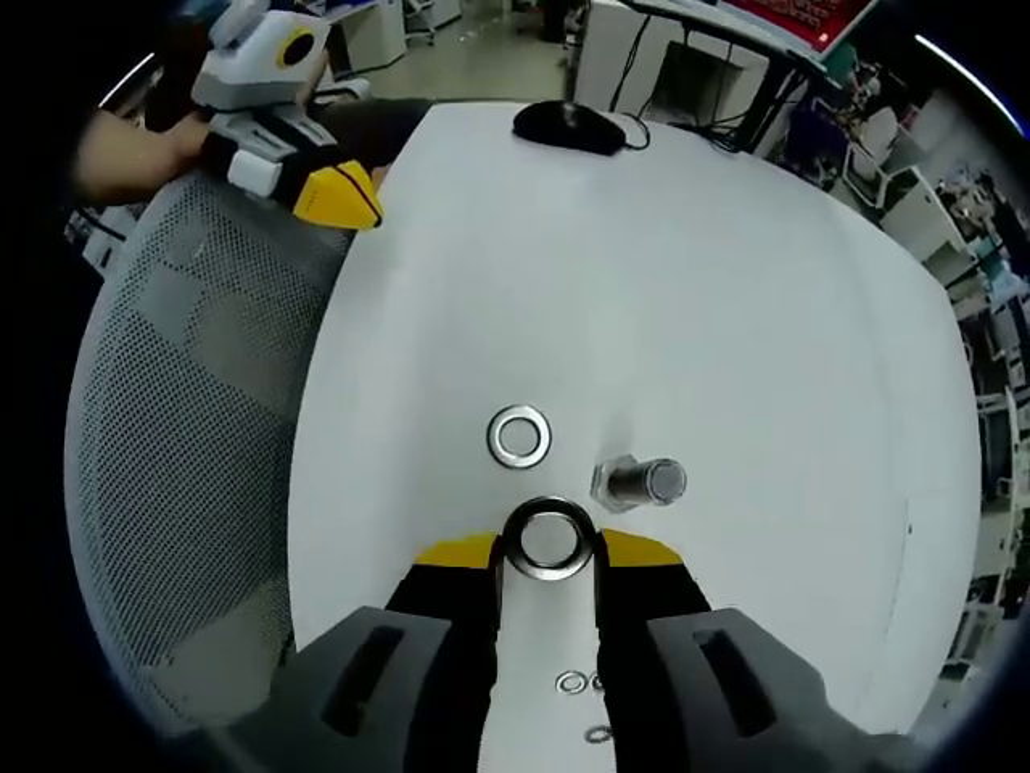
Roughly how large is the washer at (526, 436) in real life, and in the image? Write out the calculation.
Physical span ~ 3.6 cm
Edges: (486, 436), (551, 436)
Apparent span = 551 - 486 = 65 px
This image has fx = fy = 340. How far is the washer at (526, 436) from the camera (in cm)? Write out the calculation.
Distance from the camera = focal length * physical span / apparent span = 340 * 3.6 / 65 = 18.8 cm
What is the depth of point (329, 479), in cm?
17.4
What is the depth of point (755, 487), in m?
0.18
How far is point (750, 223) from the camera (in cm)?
25.8
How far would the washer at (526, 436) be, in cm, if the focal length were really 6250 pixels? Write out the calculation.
Distance from the camera = focal length * physical span / apparent span = 6250 * 3.6 / 65 = 346.2 cm
